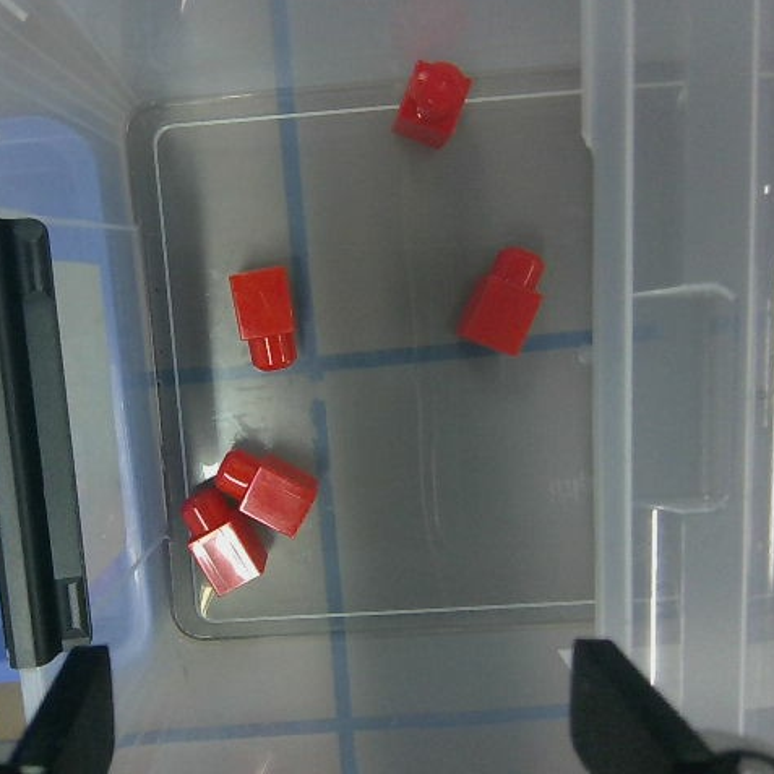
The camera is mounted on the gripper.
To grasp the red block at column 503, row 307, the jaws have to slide right.
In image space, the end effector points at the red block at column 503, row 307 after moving up.
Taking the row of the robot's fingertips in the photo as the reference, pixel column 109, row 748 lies below it.
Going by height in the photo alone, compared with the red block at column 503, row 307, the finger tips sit lower.
